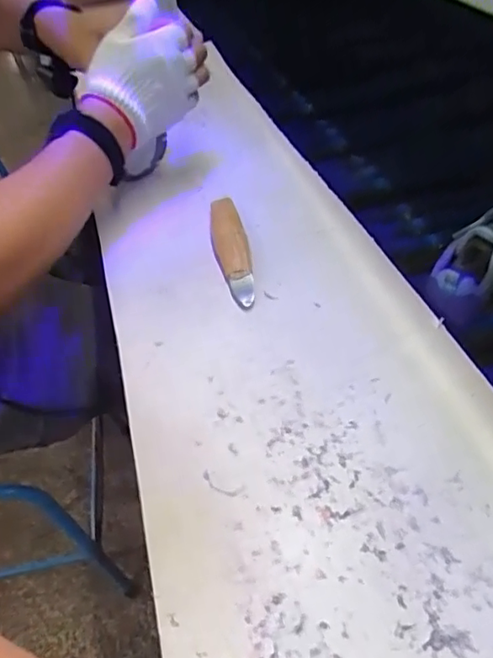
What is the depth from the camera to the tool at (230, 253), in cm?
55.7
